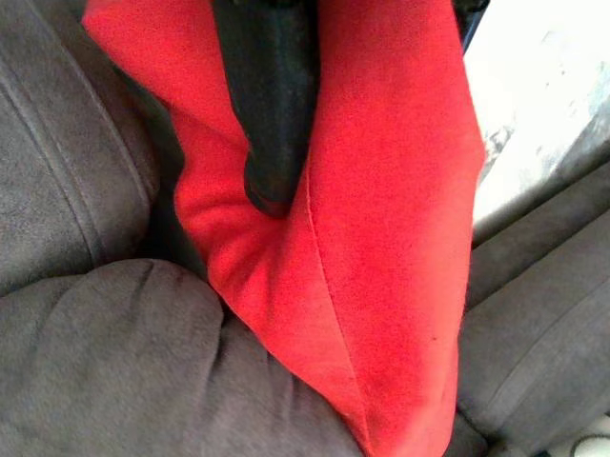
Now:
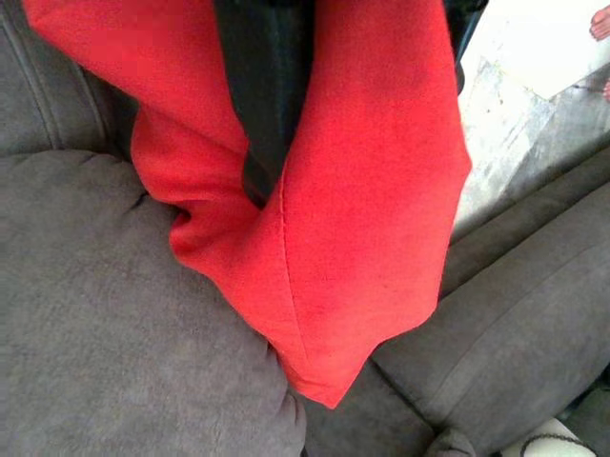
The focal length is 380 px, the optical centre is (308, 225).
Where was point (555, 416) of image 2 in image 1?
[607, 414]
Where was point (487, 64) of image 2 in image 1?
[550, 32]
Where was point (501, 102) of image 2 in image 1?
[563, 72]
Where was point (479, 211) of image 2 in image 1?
[527, 194]
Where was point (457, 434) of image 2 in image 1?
[513, 448]
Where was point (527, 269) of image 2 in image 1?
[588, 265]
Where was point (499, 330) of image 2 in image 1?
[558, 334]
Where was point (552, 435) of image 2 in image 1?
[605, 435]
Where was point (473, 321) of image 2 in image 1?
[528, 323]
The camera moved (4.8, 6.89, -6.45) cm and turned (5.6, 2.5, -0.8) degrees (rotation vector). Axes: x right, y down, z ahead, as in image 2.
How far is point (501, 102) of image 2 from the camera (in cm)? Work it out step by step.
Same point in image 1: (563, 72)
Lens distortion: small
Corrected for the turn = (563, 72) rotated by (-5.6, -2.5, 0.8) degrees = (534, 120)
Parallax in x = 534 - 501 = 33 px
Pixels from centre = 534 - 308 = 226 px
Depth = (focal length · move right - pixels from centre · move ahead) / parallax = (380 · 4.8 - 226 · (-6.45)) / 33 = (1824 - (-1457.7)) / 33 = 3281.7 / 33 = 99.4 cm
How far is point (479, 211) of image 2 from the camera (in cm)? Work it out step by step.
Same point in image 1: (527, 194)
Lens distortion: small
Corrected for the turn = (527, 194) rotated by (-5.6, -2.5, 0.8) degrees = (505, 234)
Parallax in x = 505 - 479 = 26 px
Pixels from centre = 505 - 308 = 197 px
Depth = (focal length · move right - pixels from centre · move ahead) / parallax = (380 · 4.8 - 197 · (-6.45)) / 26 = (1824 - (-1270.65)) / 26 = 3094.65 / 26 = 119.0 cm
